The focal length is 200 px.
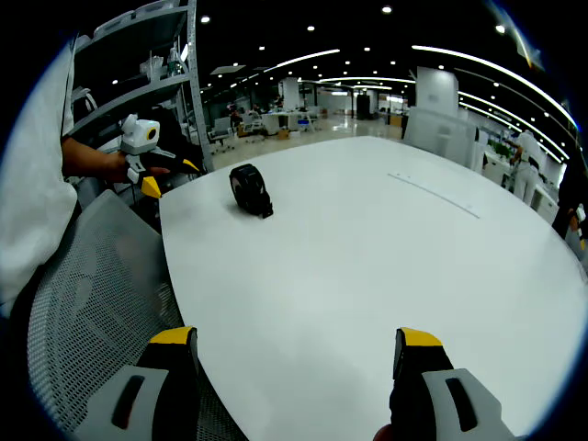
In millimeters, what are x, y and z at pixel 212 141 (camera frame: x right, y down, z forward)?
(-2162, -2349, 4237)

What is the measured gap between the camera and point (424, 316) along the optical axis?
0.164 metres

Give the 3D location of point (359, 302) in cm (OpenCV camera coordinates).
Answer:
(6.7, 7.5, 19.1)

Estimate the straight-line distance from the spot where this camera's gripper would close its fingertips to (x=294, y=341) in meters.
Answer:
0.057

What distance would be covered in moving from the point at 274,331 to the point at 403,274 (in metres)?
0.166

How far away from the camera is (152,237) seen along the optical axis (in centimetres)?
32.2

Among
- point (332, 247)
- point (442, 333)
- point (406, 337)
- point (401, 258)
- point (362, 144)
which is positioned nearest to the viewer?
point (406, 337)

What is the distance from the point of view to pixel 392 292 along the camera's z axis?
0.195 meters

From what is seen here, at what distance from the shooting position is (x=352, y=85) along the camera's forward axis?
15.277 feet

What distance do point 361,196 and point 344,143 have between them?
1.670 feet

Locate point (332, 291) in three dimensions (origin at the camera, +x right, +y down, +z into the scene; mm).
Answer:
(39, 65, 207)

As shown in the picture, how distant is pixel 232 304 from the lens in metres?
0.204

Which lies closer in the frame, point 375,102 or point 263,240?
point 263,240

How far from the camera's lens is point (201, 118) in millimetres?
874

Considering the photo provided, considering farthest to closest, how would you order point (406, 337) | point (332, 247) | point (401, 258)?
1. point (332, 247)
2. point (401, 258)
3. point (406, 337)

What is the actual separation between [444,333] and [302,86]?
6.493 metres

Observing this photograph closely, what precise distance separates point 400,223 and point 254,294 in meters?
0.251

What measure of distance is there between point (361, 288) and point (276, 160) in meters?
0.566

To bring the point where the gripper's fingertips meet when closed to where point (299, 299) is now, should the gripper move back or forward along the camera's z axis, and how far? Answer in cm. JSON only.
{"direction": "forward", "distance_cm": 7.8}

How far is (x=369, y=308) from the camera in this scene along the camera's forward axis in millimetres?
184

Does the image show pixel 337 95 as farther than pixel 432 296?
Yes

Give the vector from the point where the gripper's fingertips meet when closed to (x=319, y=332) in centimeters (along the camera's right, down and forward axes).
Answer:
(1.7, 3.4, 4.5)

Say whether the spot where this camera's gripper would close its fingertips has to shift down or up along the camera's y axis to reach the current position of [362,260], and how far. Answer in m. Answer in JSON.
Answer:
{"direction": "up", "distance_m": 0.026}

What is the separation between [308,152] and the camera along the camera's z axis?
69.1 cm

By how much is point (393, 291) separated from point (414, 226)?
0.473 feet

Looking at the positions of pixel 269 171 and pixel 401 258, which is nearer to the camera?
pixel 401 258

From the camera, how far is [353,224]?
30.8cm
